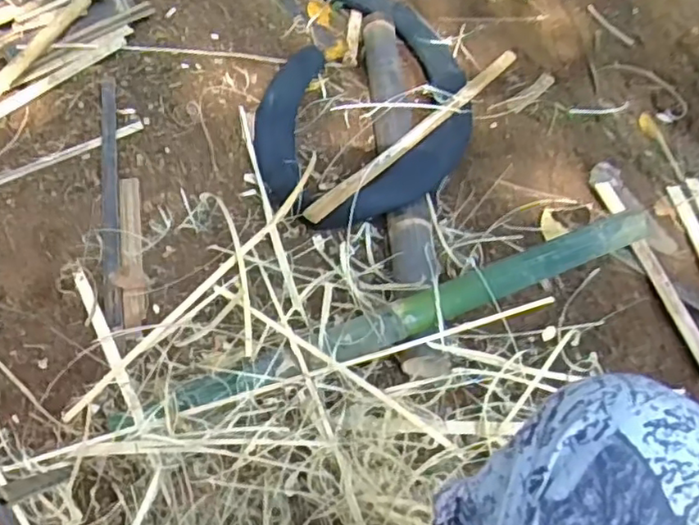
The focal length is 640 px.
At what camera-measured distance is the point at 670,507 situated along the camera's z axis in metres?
0.391

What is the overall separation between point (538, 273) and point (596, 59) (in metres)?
0.742

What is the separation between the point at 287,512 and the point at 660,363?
0.590m

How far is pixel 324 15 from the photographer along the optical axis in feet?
4.296

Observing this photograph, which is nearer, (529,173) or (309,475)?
(309,475)

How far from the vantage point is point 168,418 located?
29.31 inches

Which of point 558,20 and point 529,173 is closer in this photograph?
point 529,173

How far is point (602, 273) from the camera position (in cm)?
105.1

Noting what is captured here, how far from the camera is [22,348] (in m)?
0.804

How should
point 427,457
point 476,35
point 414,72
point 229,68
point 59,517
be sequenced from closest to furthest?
1. point 59,517
2. point 427,457
3. point 229,68
4. point 414,72
5. point 476,35

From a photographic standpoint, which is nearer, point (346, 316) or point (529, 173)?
point (346, 316)

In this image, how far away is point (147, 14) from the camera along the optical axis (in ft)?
3.657

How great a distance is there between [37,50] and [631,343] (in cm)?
101.4

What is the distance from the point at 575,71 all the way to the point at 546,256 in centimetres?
65.4

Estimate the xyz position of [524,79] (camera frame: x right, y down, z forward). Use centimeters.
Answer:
(34.1, -36.5, 133.7)

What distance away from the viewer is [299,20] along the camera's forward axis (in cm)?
129.0

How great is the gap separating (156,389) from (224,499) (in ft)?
0.525

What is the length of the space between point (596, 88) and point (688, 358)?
61.7 centimetres

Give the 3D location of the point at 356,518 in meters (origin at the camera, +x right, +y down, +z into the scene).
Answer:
(0.006, 0.292, 0.749)

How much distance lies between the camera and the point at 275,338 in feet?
2.680

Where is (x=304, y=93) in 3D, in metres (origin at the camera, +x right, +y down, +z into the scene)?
(-0.085, -0.310, 1.176)

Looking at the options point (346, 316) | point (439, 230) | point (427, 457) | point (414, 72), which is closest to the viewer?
point (427, 457)

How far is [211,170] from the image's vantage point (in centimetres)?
100.8
